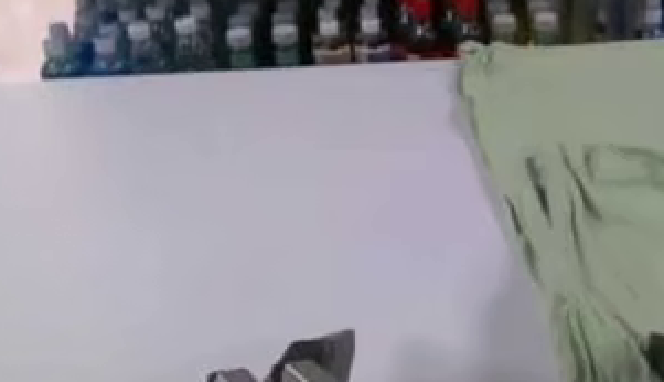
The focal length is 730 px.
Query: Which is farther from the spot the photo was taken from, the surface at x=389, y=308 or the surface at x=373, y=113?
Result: surface at x=373, y=113
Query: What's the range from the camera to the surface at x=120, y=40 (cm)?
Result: 124.5
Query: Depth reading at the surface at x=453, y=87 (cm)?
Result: 43.4
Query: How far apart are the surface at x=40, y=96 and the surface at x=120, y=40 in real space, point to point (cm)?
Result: 80.7
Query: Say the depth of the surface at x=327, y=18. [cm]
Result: 122.0
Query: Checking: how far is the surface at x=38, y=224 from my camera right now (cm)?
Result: 35.4
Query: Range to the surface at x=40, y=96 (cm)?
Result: 47.6
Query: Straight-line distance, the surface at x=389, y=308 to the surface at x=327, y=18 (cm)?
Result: 99.8
